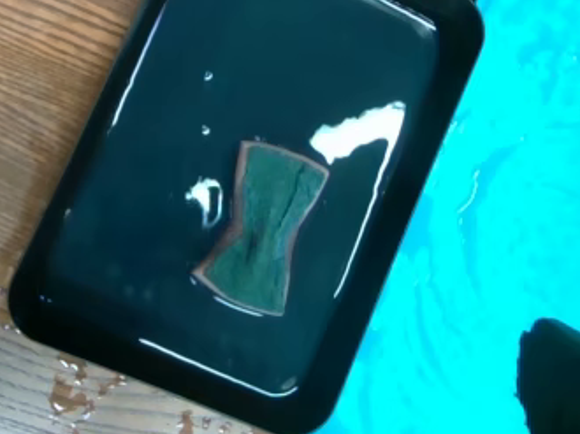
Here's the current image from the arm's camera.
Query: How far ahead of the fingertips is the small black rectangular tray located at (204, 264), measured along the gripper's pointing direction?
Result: About 7.6 inches.
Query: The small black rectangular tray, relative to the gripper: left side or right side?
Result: Left.
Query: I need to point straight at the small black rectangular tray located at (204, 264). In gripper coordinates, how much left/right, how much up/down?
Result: Left by 0.9 inches, then down by 5.3 inches.
